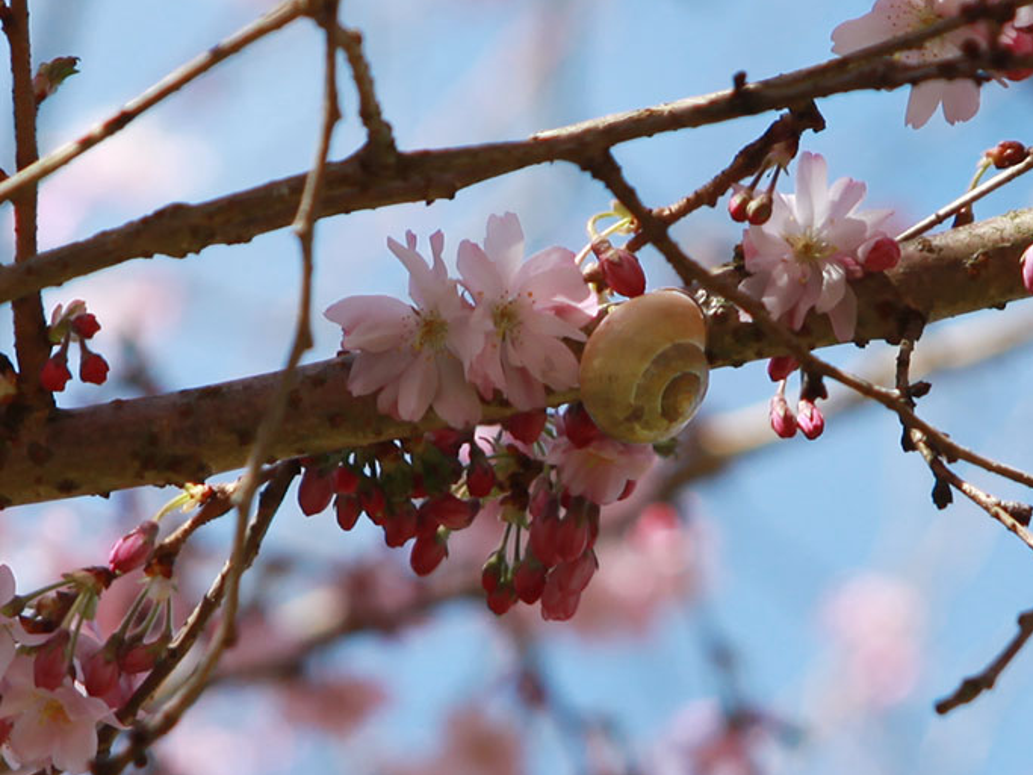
From the spiral snail shell @ (646, 367) to the cherry blossom @ (413, 342) it is 3.3 centimetres.
The physical width of the spiral snail shell @ (646, 367) comes out to 2.1 centimetres.
For the cherry blossom @ (413, 342), the width is 2.4 centimetres.
Along the camera's viewing axis, the spiral snail shell @ (646, 367) is 25.6 centimetres out.
